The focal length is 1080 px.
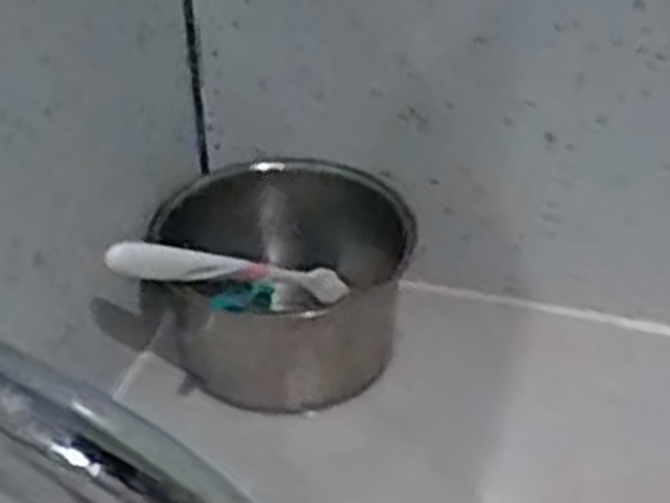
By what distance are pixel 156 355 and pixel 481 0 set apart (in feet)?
0.830

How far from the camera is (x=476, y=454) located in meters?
0.540

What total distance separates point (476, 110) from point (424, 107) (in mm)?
28

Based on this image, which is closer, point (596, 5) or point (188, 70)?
point (596, 5)

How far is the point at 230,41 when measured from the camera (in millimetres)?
585

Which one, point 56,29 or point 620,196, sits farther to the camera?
point 620,196

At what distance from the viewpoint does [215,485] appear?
0.154 m

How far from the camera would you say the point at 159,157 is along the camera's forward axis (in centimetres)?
58.0

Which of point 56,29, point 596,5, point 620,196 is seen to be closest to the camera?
point 56,29

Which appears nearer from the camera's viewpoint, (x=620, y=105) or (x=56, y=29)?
(x=56, y=29)

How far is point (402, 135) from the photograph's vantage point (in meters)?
0.593

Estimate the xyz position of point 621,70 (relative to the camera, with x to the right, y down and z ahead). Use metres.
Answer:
(0.145, -0.092, 0.538)

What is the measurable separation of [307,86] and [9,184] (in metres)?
0.190

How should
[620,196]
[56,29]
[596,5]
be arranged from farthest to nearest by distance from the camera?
[620,196] > [596,5] > [56,29]

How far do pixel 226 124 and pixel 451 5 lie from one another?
151mm

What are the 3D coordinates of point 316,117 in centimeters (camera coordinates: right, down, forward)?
(-1.0, -7.4, 60.0)

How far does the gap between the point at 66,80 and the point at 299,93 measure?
0.480 feet

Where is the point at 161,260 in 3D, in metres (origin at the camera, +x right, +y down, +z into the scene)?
(-0.079, 0.004, 0.501)

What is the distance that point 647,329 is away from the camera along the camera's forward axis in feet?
2.021

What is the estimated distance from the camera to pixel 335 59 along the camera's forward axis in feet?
1.884

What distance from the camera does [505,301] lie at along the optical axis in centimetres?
63.5

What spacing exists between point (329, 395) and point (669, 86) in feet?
0.777

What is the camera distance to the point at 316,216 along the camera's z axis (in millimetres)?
621
